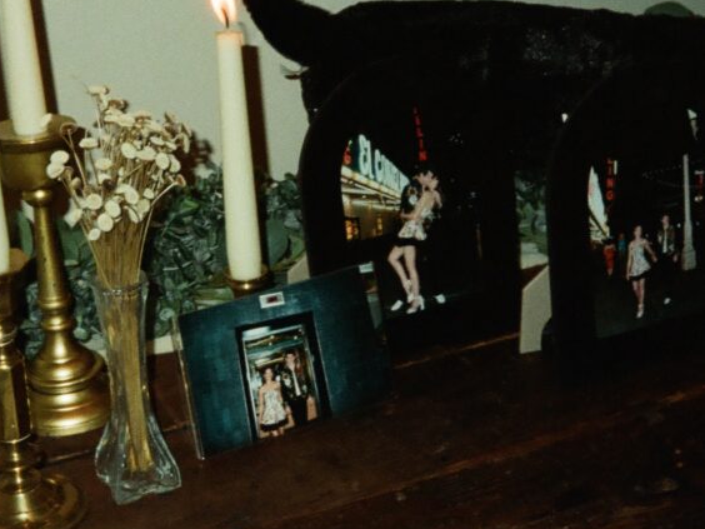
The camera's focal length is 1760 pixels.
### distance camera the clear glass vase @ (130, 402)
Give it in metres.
It's 1.234 metres away.

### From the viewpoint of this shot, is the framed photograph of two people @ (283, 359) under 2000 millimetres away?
yes

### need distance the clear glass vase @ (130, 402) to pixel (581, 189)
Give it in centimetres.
Just about 36.8 centimetres.

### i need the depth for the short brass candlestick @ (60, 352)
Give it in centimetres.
Around 132.3 centimetres.

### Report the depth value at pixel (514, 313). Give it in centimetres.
Depth: 139.3 centimetres.

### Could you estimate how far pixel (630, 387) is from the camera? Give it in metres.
Roughly 1.328 metres.

